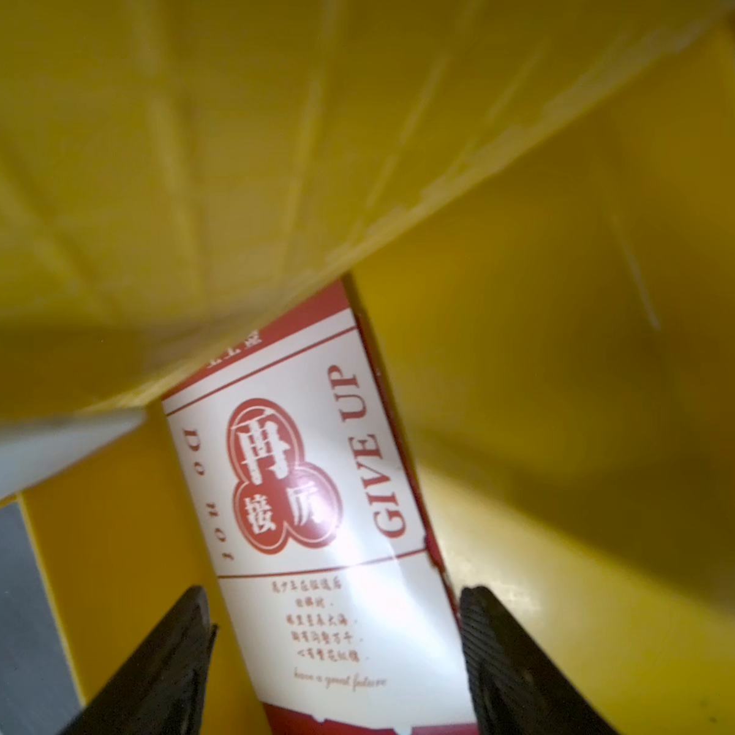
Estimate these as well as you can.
[request] The postcard at (x=320, y=509) — how far ahead of the fingertips along the approach axis?
[reply] Looking down the gripper's axis, the fingertips are behind the postcard at (x=320, y=509) by 5.2 cm.
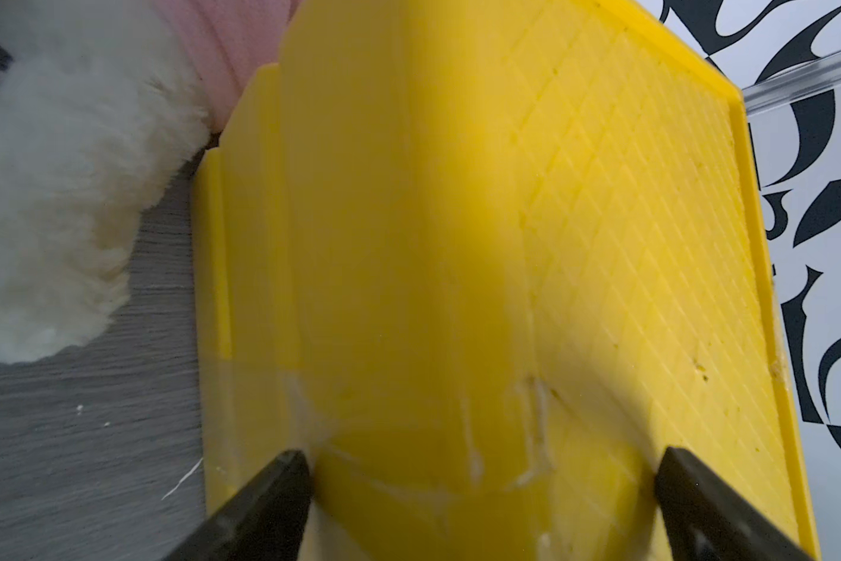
[request] The white plush toy at (x=18, y=215) — how far ahead of the fingertips along the approach axis?
[reply] Looking down the gripper's axis, the fingertips are behind the white plush toy at (x=18, y=215) by 5.9 cm.
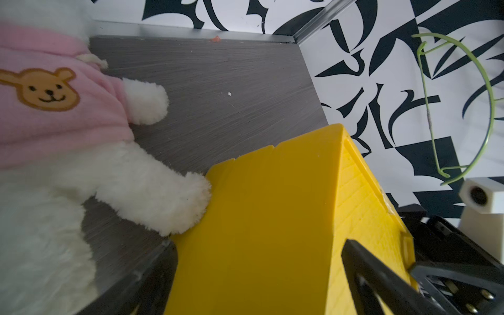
[request] The plush toy at (x=68, y=114) — how far ahead of the fingertips along the approach axis?
[reply] Looking down the gripper's axis, the fingertips are behind the plush toy at (x=68, y=114) by 7.3 cm.
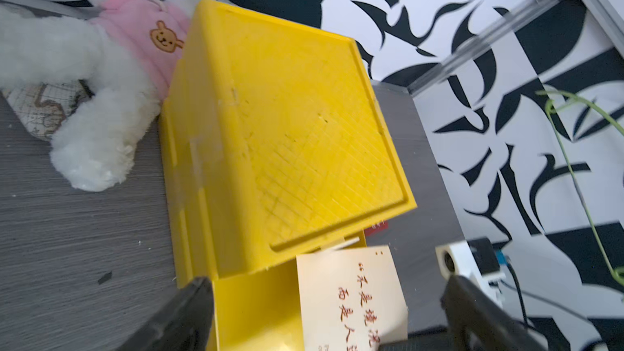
[request] The white plush rabbit at (x=53, y=72) — how far ahead of the fingertips along the approach axis?
[reply] Looking down the gripper's axis, the fingertips are behind the white plush rabbit at (x=53, y=72) by 21.2 cm.
